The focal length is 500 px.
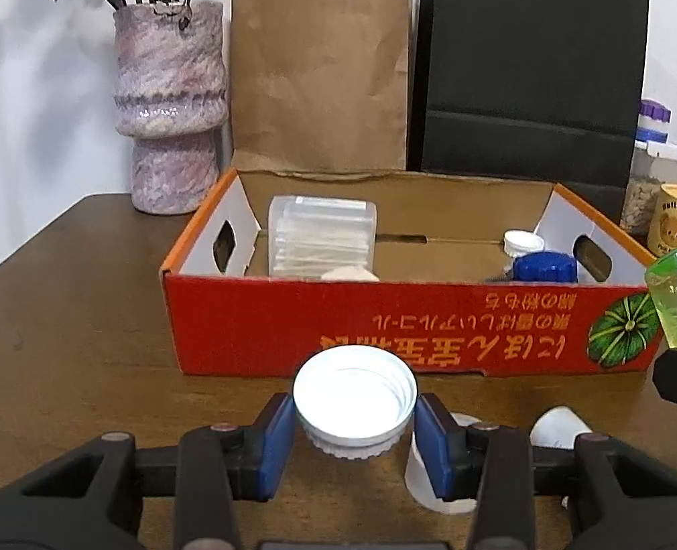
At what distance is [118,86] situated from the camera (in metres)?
0.485

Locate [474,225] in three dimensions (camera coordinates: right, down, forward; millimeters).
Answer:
(139, -51, 498)

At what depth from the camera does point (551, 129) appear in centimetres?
50.1

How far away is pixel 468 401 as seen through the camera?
0.941 ft

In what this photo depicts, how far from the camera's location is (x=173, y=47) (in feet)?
1.513

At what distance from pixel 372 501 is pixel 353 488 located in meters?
0.012

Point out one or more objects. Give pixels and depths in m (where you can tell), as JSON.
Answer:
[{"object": "clear plastic container", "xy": [323, 234]}, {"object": "brown wooden bench", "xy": [25, 345], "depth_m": 0.316}, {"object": "white tape roll", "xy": [424, 492]}, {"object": "red cardboard box", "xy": [407, 325], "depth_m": 0.282}, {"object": "blue cap", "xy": [544, 266], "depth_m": 0.367}, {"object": "white lid", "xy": [354, 395], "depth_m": 0.158}]

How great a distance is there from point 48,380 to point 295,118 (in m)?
0.388

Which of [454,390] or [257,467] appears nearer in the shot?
[257,467]

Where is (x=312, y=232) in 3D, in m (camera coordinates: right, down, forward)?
(-0.020, -0.034, 0.392)

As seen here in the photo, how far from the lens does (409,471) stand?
225 mm

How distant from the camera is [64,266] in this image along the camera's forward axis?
1.418ft

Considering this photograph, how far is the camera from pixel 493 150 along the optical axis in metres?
0.514

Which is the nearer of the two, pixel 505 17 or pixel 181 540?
pixel 181 540

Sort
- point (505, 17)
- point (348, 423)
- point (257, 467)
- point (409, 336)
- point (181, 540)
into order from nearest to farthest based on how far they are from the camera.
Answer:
point (181, 540) → point (257, 467) → point (348, 423) → point (409, 336) → point (505, 17)

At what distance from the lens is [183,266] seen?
0.292 metres

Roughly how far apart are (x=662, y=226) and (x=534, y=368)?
0.336 m

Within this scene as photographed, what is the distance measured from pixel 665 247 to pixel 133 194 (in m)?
0.635
